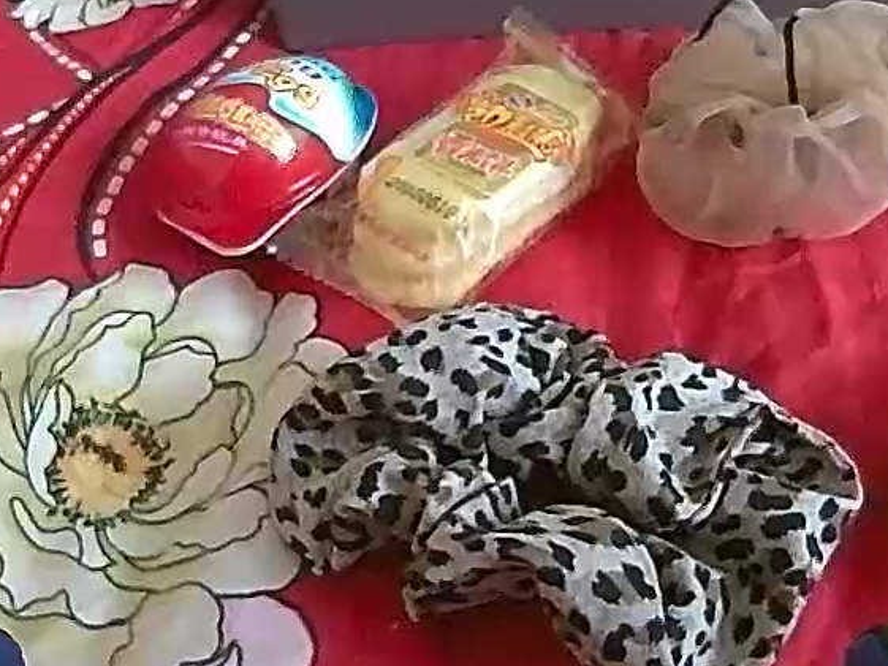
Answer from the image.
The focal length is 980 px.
If the arm must stay on the far side of the beige sheer scrunchie located at column 806, row 125 from the red egg-shaped toy, which side of the beige sheer scrunchie located at column 806, row 125 should it be on, right or left?
right

Suppose the red egg-shaped toy leans over sideways onto the leopard-print scrunchie located at column 564, row 497. Which side of the red egg-shaped toy should be propped, left or right, camera's view?
right

If the beige sheer scrunchie located at column 806, row 125 were pushed a little toward the right edge of the frame, would it get farther from the centre?
yes

Starting a slow downward pan at the top of the picture, which would a viewer see before the other: the leopard-print scrunchie located at column 564, row 497 or the beige sheer scrunchie located at column 806, row 125?
the beige sheer scrunchie

